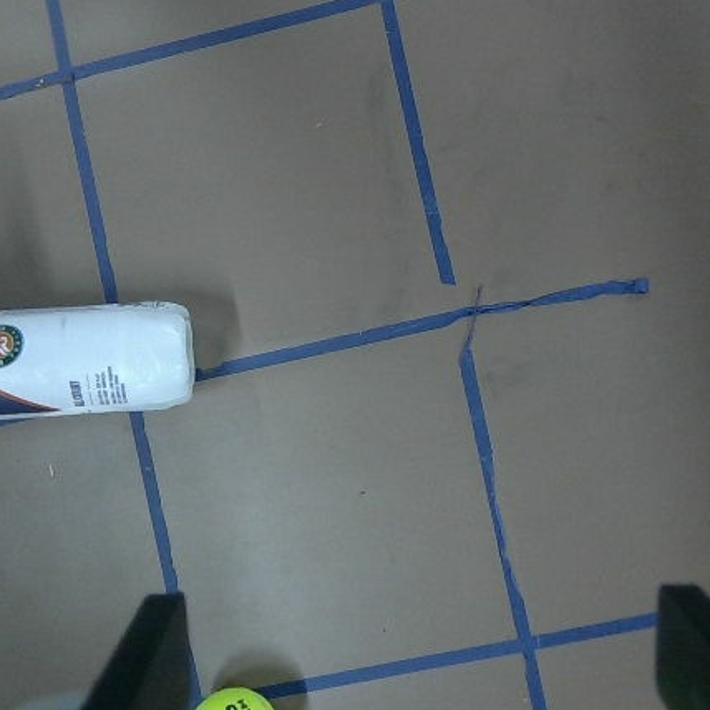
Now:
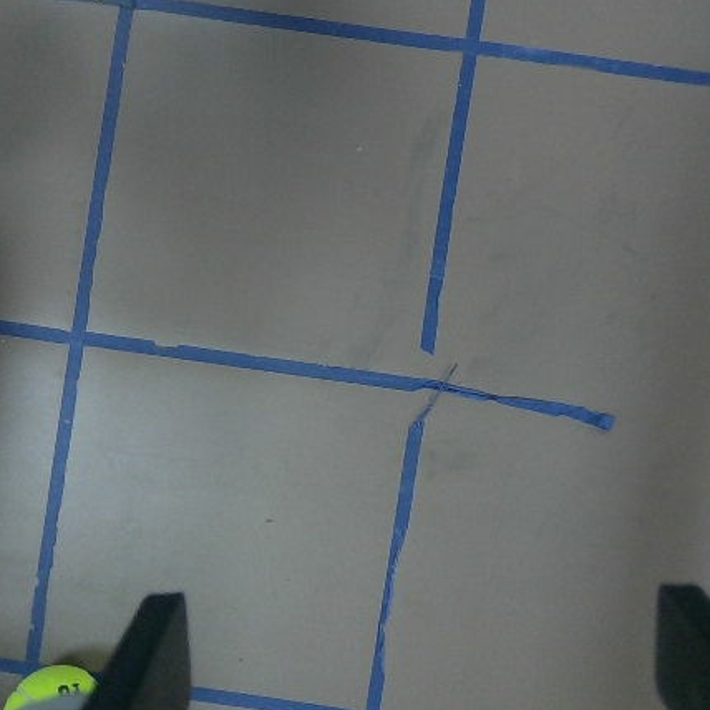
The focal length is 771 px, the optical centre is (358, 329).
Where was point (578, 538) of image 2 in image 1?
[657, 404]
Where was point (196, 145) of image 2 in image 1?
[173, 178]
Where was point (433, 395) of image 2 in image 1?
[470, 322]
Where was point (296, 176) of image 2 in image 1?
[271, 171]
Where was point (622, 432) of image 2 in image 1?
[661, 289]
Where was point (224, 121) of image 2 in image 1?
[190, 147]
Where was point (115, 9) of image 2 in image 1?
[58, 87]
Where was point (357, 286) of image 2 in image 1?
[363, 248]
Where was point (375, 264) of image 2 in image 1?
[372, 222]
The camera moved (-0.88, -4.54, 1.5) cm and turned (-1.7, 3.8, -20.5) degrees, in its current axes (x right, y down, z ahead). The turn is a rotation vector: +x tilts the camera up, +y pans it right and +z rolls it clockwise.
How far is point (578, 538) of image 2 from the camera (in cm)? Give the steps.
Same point in image 1: (657, 404)
Lens distortion: small
Corrected for the turn = (657, 404) rotated by (1.7, -3.8, 20.5) degrees = (560, 468)
Disparity in y = 468 - 538 = -70 px
Pixels from centre = 468 - 329 = 139 px
Depth = (focal length * move down - pixels from centre * move ahead) / disparity = (771 * (-4.54) - 139 * 1.5) / (-70) = (-3500.34 - 208.5) / (-70) = -3708.84 / (-70) = 53.0 cm
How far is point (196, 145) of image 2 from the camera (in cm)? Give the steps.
Same point in image 1: (173, 178)
Lens distortion: small
Corrected for the turn = (173, 178) rotated by (1.7, -3.8, 20.5) degrees = (188, 86)
Disparity in y = 86 - 145 = -59 px
Pixels from centre = 86 - 329 = -243 px
Depth = (focal length * move down - pixels from centre * move ahead) / disparity = (771 * (-4.54) - (-243) * 1.5) / (-59) = (-3500.34 - (-364.5)) / (-59) = -3135.84 / (-59) = 53.1 cm
